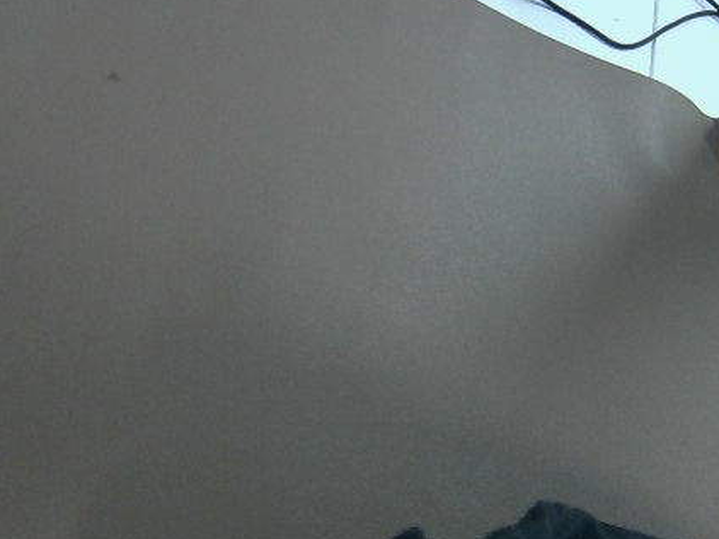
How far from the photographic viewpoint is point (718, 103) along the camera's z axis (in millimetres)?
557

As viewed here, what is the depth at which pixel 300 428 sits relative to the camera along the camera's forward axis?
0.236 m

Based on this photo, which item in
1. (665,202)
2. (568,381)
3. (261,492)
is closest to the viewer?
(261,492)

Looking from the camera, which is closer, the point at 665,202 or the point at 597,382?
the point at 597,382

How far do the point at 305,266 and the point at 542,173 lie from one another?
11.3 centimetres

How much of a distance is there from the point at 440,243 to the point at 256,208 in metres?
0.068

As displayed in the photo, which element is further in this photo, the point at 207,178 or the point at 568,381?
the point at 568,381

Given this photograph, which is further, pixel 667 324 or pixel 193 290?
pixel 667 324

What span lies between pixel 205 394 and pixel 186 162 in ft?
0.257

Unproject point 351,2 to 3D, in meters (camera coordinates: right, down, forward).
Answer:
(-0.003, -0.107, 0.316)

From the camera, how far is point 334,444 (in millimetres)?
238

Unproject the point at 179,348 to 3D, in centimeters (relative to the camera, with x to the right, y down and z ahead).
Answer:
(-5.3, 2.3, 23.3)

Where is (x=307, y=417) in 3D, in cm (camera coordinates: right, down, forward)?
(-1.6, 4.4, 23.8)

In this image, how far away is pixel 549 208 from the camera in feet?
1.021

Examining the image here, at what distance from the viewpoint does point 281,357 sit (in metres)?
0.244

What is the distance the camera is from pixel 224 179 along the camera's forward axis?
0.262 m

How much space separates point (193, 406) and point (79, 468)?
3.5 cm

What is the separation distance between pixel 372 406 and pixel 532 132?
141 millimetres

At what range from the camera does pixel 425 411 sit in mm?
255

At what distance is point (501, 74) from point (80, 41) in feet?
0.551

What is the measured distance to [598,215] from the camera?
12.59 inches

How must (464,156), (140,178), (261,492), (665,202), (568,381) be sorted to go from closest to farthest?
(261,492) < (140,178) < (568,381) < (464,156) < (665,202)

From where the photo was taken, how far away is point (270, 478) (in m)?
0.226
